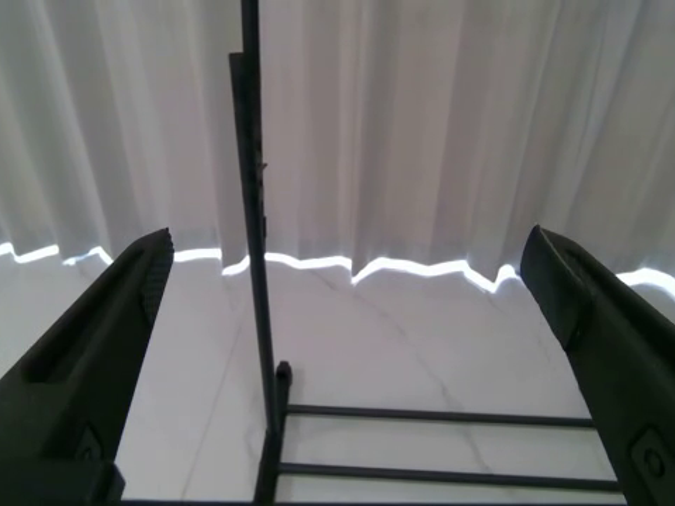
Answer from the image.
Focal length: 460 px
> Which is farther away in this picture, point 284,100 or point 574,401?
Point 284,100.
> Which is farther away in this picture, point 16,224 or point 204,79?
Point 16,224.
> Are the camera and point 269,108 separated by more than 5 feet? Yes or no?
No.
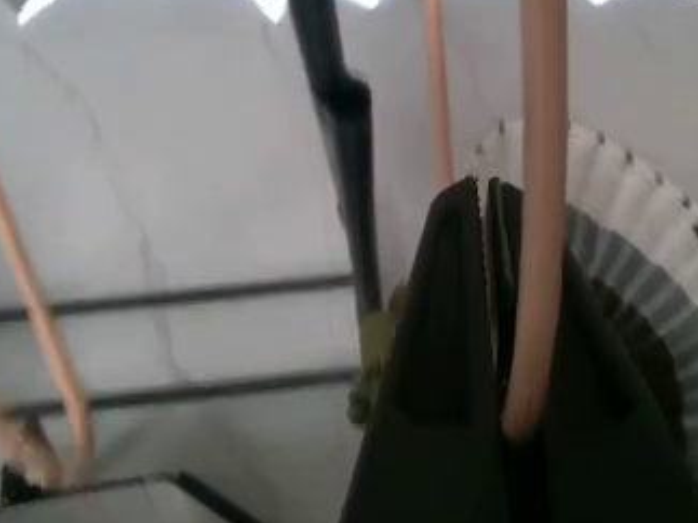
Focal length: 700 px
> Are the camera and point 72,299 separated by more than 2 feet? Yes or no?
Yes.
